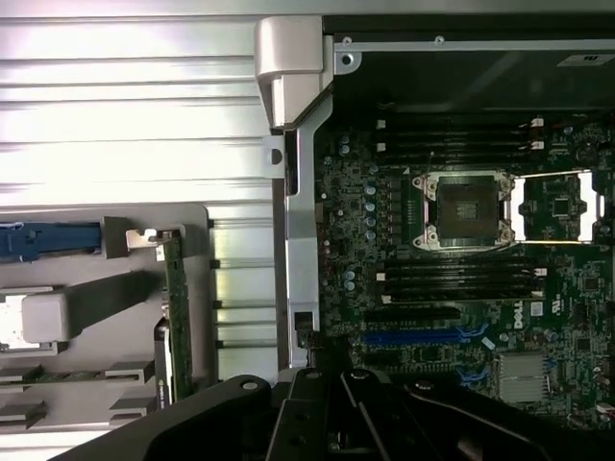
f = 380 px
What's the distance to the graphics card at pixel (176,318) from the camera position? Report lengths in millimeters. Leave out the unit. 302
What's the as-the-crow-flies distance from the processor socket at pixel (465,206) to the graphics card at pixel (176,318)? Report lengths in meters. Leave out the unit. 0.274
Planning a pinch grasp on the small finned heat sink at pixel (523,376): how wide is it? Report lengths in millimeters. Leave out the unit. 44
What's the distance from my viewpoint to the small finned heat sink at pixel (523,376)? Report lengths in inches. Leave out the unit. 13.9
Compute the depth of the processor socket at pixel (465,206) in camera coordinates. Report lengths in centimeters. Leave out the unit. 35.3
